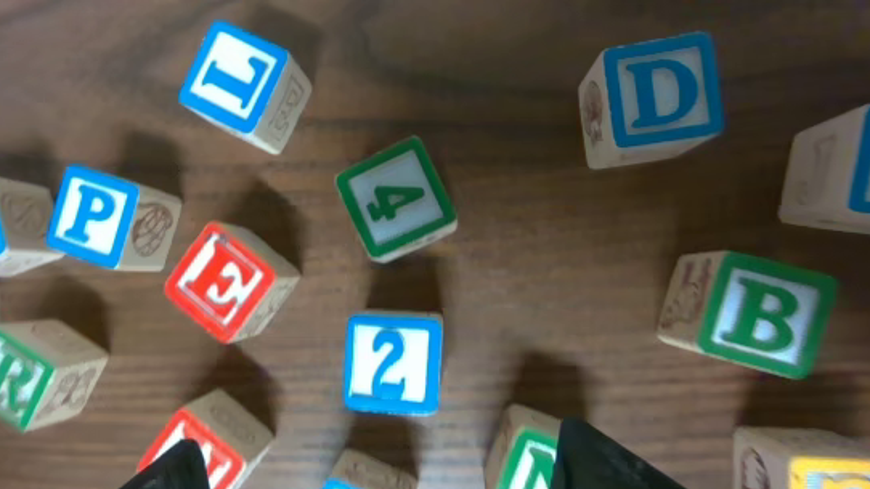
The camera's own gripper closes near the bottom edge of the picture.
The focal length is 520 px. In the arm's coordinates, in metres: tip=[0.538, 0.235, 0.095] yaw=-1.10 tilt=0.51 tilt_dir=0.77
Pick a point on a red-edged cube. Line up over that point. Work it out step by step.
Red-edged cube: at (233, 279)
Going straight down, the gripper lands at: (401, 410)
Offset right in the image ≈ -0.056 m
Offset up in the image ≈ 0.041 m
Image right, in the arm's axes = (cos(yaw), sin(yaw)) = (cos(-1.10), sin(-1.10)) = (0.454, -0.891)
Image up, in the arm's axes = (-sin(yaw), cos(yaw)) = (0.891, 0.454)
Move = offset right * image right + offset up * image up = -0.056 * (0.454, -0.891) + 0.041 * (0.891, 0.454) = (0.011, 0.069) m
New position = tip + move = (0.538, 0.235) + (0.011, 0.069) = (0.549, 0.304) m
Length of the move = sqrt(0.011^2 + 0.069^2) = 0.070 m
Lined up before moving (within 0.02 m)? 0.070 >= 0.02, so no
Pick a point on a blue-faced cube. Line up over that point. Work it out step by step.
Blue-faced cube: at (394, 339)
Going straight down, the gripper lands at: (401, 410)
Offset right in the image ≈ -0.003 m
Offset up in the image ≈ 0.021 m
Image right, in the arm's axes = (cos(yaw), sin(yaw)) = (cos(-1.10), sin(-1.10)) = (0.454, -0.891)
Image up, in the arm's axes = (-sin(yaw), cos(yaw)) = (0.891, 0.454)
Move = offset right * image right + offset up * image up = -0.003 * (0.454, -0.891) + 0.021 * (0.891, 0.454) = (0.017, 0.012) m
New position = tip + move = (0.538, 0.235) + (0.017, 0.012) = (0.555, 0.247) m
Length of the move = sqrt(0.017^2 + 0.012^2) = 0.021 m
Lined up before moving (within 0.02 m)? 0.021 >= 0.02, so no
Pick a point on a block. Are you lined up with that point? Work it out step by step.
Block: at (247, 82)
Going straight down, the gripper lands at: (401, 410)
Offset right in the image ≈ -0.050 m
Offset up in the image ≈ 0.105 m
Image right, in the arm's axes = (cos(yaw), sin(yaw)) = (cos(-1.10), sin(-1.10)) = (0.454, -0.891)
Image up, in the arm's axes = (-sin(yaw), cos(yaw)) = (0.891, 0.454)
Move = offset right * image right + offset up * image up = -0.050 * (0.454, -0.891) + 0.105 * (0.891, 0.454) = (0.071, 0.092) m
New position = tip + move = (0.538, 0.235) + (0.071, 0.092) = (0.609, 0.327) m
Length of the move = sqrt(0.071^2 + 0.092^2) = 0.116 m
Lined up (within 0.02 m)? 0.116 >= 0.02, so no
